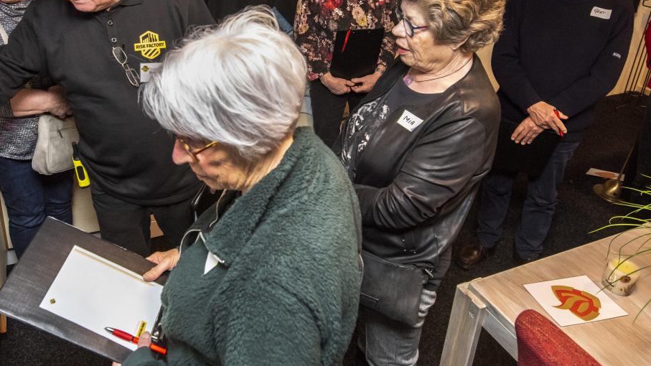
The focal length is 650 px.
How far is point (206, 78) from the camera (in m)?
0.898
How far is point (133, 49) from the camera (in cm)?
153.1
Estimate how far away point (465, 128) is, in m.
1.248
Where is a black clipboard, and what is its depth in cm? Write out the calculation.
Location: (44, 273)
Opposite edges: (12, 270), (163, 283)
Apparent span = √((163 − 12)² + (283 − 270)²) = 152 px
True span ≈ 27.1 cm
Distance from the camera = focal length × true span / apparent span = 650 × 27.1 / 152 = 115.9 cm
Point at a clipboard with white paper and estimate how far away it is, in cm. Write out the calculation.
Location: (64, 273)
Opposite edges: (12, 270), (156, 311)
Apparent span = √((156 − 12)² + (311 − 270)²) = 150 px
True span ≈ 27.3 cm
Distance from the camera = focal length × true span / apparent span = 650 × 27.3 / 150 = 118.3 cm
